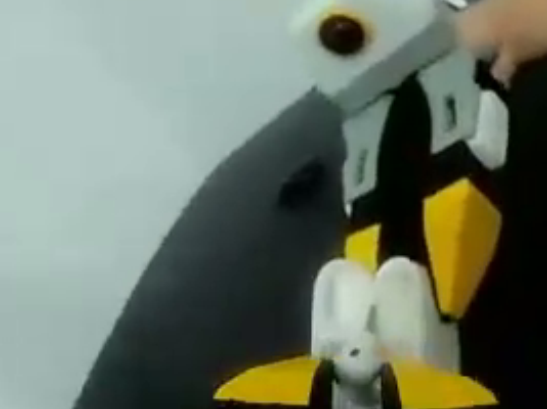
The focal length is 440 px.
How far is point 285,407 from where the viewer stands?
84mm

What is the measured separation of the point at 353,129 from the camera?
0.23 m

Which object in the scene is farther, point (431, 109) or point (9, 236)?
point (9, 236)

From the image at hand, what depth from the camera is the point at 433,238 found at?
0.15m

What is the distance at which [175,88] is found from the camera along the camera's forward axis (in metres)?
0.84

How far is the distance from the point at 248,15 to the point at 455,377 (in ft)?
2.38

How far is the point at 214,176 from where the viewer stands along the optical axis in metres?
0.85

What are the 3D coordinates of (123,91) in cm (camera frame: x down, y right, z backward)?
(-22.9, -32.3, -86.0)

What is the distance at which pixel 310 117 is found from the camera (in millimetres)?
585

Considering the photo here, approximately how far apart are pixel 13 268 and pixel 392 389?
2.178ft

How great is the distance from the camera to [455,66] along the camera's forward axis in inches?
7.27

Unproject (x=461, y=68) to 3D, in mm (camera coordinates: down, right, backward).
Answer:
(-63, 86, -180)

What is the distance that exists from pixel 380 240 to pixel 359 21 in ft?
0.34

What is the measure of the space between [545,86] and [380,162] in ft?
0.40

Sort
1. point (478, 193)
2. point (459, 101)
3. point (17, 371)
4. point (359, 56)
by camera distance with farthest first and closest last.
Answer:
point (17, 371) > point (359, 56) > point (459, 101) > point (478, 193)

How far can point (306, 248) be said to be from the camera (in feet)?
1.04

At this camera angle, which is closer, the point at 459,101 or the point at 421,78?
the point at 459,101

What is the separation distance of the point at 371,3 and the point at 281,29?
569 millimetres

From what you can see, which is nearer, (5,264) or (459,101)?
(459,101)

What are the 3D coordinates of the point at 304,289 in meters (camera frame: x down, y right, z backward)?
(0.055, 0.019, -0.279)

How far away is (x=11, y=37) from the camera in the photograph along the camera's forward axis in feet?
2.31

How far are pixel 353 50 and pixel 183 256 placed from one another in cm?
45.0

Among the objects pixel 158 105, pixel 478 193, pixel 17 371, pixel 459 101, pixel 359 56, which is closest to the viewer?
pixel 478 193
